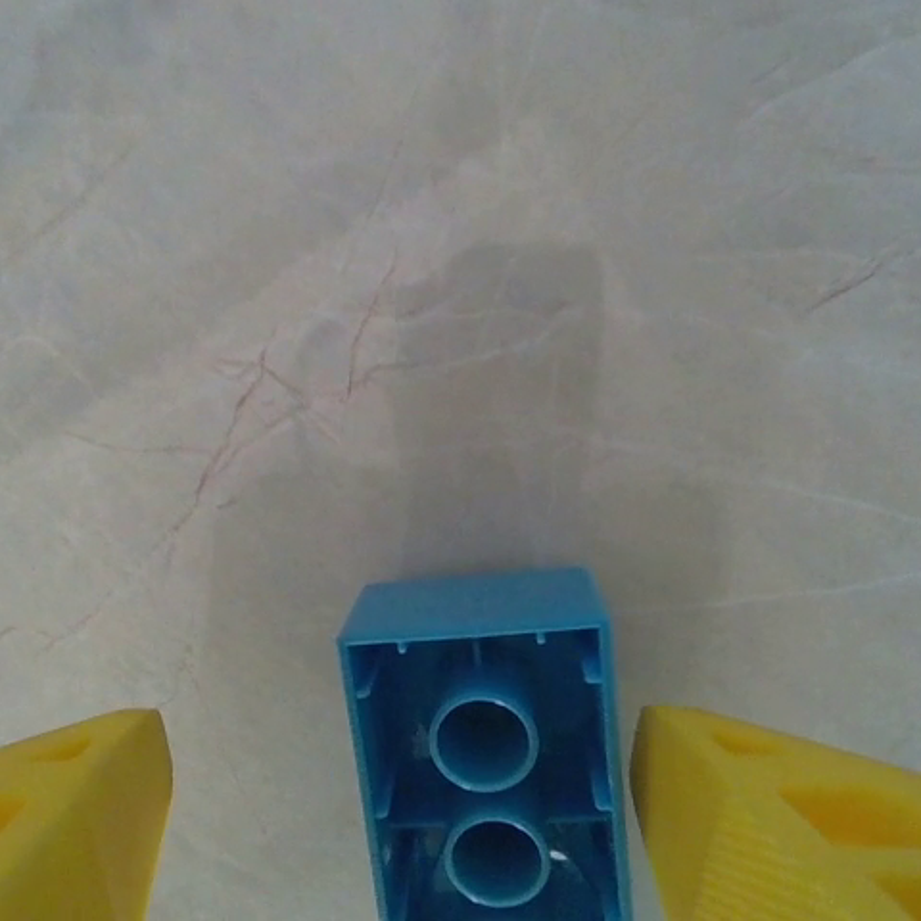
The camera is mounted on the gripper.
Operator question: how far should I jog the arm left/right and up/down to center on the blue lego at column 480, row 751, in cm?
1.0 cm right, 0.3 cm down.
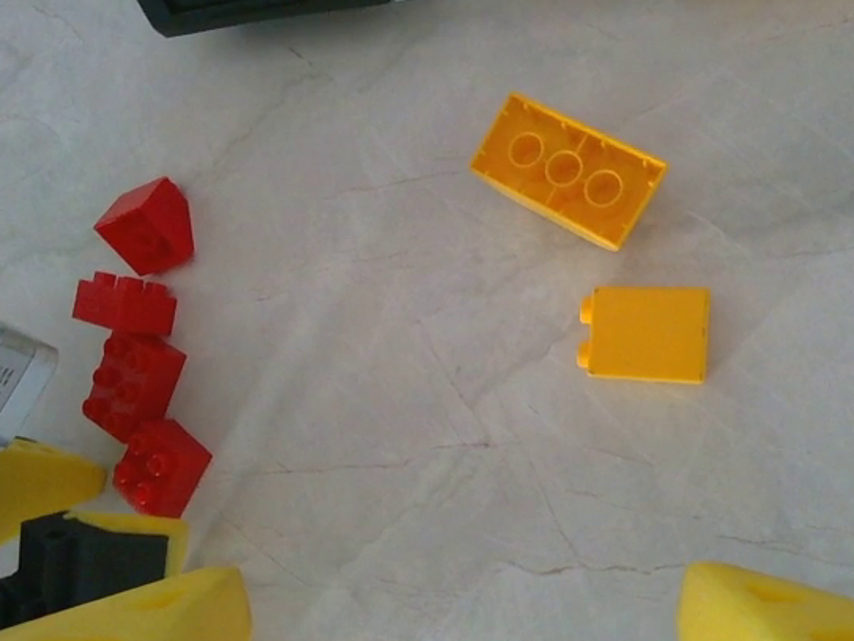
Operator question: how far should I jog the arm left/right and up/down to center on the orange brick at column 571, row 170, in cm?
4.0 cm right, 3.8 cm up.
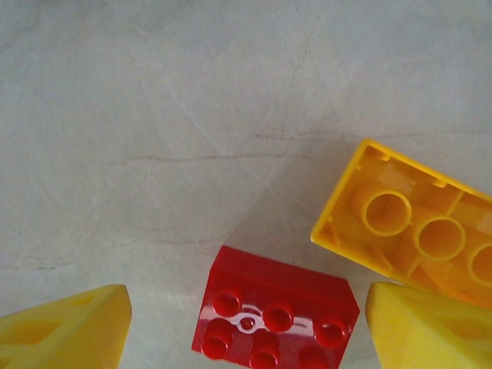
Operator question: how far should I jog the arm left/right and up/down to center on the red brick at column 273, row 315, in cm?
0.8 cm right, 0.3 cm down.
